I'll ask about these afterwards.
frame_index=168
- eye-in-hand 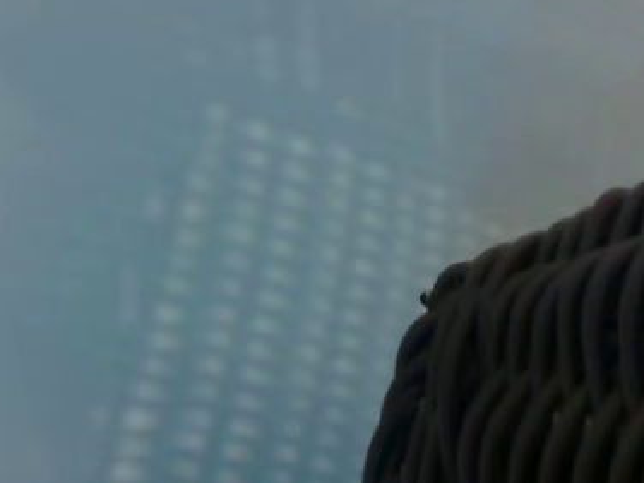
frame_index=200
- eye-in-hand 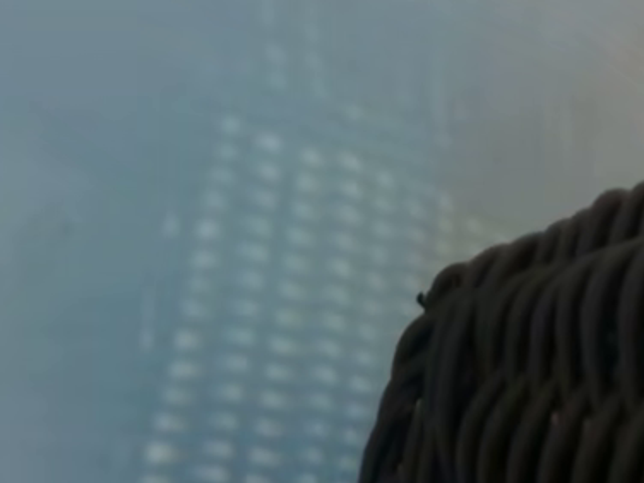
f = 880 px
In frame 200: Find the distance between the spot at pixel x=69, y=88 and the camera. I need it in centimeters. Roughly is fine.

23 centimetres

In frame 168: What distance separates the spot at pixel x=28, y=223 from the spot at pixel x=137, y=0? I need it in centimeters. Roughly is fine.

7 centimetres

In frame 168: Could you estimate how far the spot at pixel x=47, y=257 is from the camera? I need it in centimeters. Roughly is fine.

24 centimetres

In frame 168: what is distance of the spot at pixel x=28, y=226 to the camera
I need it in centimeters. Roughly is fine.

24 centimetres

